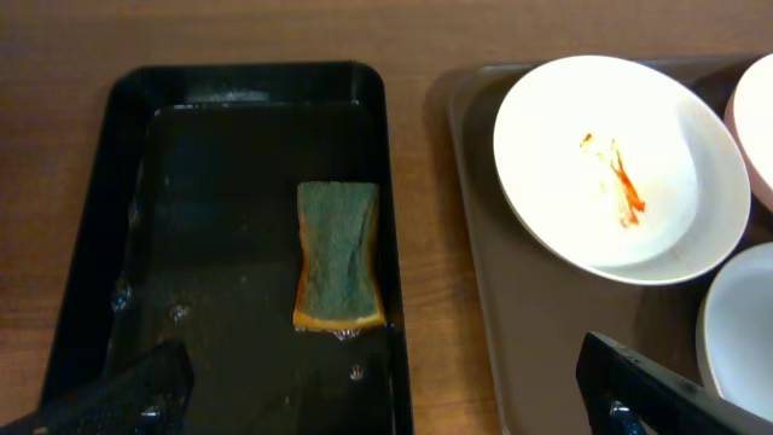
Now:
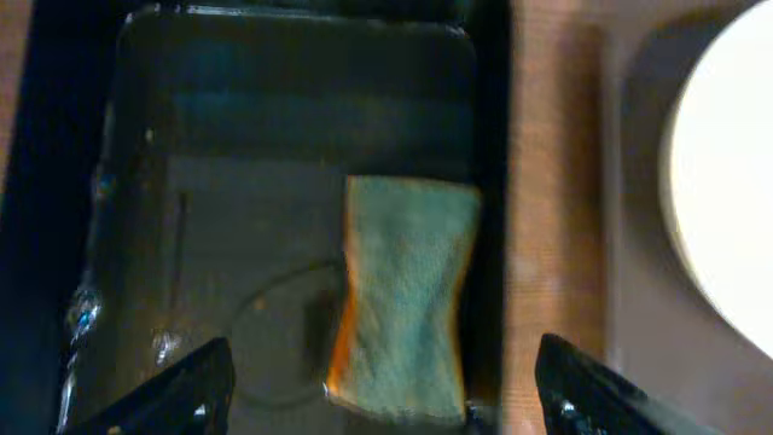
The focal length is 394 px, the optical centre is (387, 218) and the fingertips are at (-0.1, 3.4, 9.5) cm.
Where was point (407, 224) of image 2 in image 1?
[334, 205]
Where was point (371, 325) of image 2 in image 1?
[316, 268]
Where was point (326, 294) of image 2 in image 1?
[291, 267]
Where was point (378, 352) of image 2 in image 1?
[322, 283]
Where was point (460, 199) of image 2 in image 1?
[364, 187]
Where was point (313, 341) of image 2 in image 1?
[285, 301]
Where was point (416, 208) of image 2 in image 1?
[338, 194]
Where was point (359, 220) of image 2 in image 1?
[304, 207]
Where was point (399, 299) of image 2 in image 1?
[332, 249]
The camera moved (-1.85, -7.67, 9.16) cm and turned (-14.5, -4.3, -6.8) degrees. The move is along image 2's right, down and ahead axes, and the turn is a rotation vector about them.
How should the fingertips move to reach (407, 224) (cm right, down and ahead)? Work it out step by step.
Match in image 1: (334, 205)
Lens distortion: small
Without the rotation = (334, 205) rotated by (14.5, 4.3, 6.8) degrees = (370, 98)
Disparity in y = 98 - 224 = -126 px
Pixels from centre = 98 - 218 = -120 px
Depth = (focal length * move down - pixels from centre * move ahead) / disparity = (394 * (-7.67) - (-120) * 9.16) / (-126) = (-3021.98 - (-1099.2)) / (-126) = -1922.78 / (-126) = 15.3 cm
Right of the camera = (x - centre x) * depth / focal length = (407 - 387) * 15.3 / 394 = 0.8 cm
Down from the camera = (y - centre y) * depth / focal length = (224 - 218) * 15.3 / 394 = 0.2 cm
Offset = (right, down, depth) - fingertips = (0.8, 0.2, 15.3) - (-0.1, 3.4, 9.5) = (0.9, -3.2, 5.8) cm
Is that point where the fingertips would close? no
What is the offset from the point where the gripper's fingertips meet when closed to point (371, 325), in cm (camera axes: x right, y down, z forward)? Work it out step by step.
Match in image 1: (316, 268)
Lens distortion: small
Without the rotation = (316, 268) rotated by (14.5, 4.3, 6.8) degrees = (347, 161)
Disparity in y = 161 - 325 = -164 px
Pixels from centre = 161 - 218 = -57 px
Depth = (focal length * move down - pixels from centre * move ahead) / disparity = (394 * (-7.67) - (-57) * 9.16) / (-164) = (-3021.98 - (-522.12)) / (-164) = -2499.86 / (-164) = 15.2 cm
Right of the camera = (x - centre x) * depth / focal length = (371 - 387) * 15.2 / 394 = -0.6 cm
Down from the camera = (y - centre y) * depth / focal length = (325 - 218) * 15.2 / 394 = 4.1 cm
Offset = (right, down, depth) - fingertips = (-0.6, 4.1, 15.2) - (-0.1, 3.4, 9.5) = (-0.5, 0.7, 5.7) cm
Is that point where the fingertips would close? no
